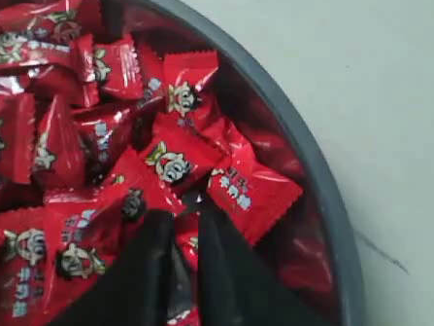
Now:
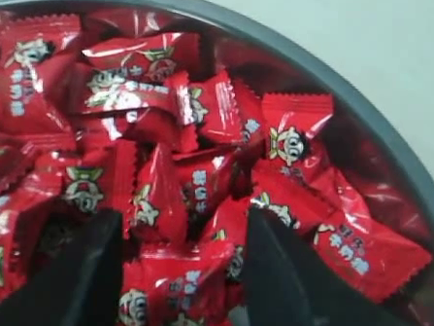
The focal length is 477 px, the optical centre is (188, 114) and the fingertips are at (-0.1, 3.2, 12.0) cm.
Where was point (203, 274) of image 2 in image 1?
[97, 211]
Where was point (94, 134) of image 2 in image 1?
out of view
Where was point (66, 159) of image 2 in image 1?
out of view
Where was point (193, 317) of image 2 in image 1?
[84, 247]
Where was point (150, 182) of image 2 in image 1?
[47, 131]
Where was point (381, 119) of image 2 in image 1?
[262, 71]
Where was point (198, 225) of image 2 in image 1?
[100, 172]
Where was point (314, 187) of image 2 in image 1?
[205, 135]
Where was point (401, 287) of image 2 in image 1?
[279, 219]
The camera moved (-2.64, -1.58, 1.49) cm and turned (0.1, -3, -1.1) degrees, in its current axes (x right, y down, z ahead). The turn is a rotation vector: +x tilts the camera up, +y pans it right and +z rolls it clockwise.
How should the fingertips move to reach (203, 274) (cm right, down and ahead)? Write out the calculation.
In image 1: (97, 211)
Lens distortion: small
Without the rotation = (97, 211) rotated by (-0.1, 3, 1.1) degrees = (121, 210)
Parallax in x = 121 − 203 = -82 px
Pixels from centre = 121 − 188 = -67 px
Depth = (focal length × move right − pixels from centre × move ahead) ÷ parallax = (477 × (-2.64) − (-67) × 1.49) ÷ (-82) = (-1259.28 − (-99.83)) ÷ (-82) = -1159.45 ÷ (-82) = 14.1 cm
Right of the camera = (x − centre x) × depth ÷ focal length = (203 − 188) × 14.1 ÷ 477 = 0.4 cm
Down from the camera = (y − centre y) × depth ÷ focal length = (274 − 114) × 14.1 ÷ 477 = 4.7 cm
From the fingertips = (right, down, depth) − fingertips = (0.4, 4.7, 14.1) − (-0.1, 3.2, 12.0) = (0.5, 1.5, 2.1) cm
Between the fingers? no
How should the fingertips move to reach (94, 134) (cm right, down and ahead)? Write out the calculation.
In image 1: out of view, so can't triangulate
Depth by eye ≈ 15.2 cm
Right of the camera = (x − centre x) × depth ÷ focal length = (94 − 188) × 15.2 ÷ 477 = -3.0 cm
Down from the camera = (y − centre y) × depth ÷ focal length = (134 − 114) × 15.2 ÷ 477 = 0.6 cm
From the fingertips = (right, down, depth) − fingertips = (-3.0, 0.6, 15.2) − (-0.1, 3.2, 12.0) = (-2.9, -2.6, 3.2) cm
Between the fingers? no
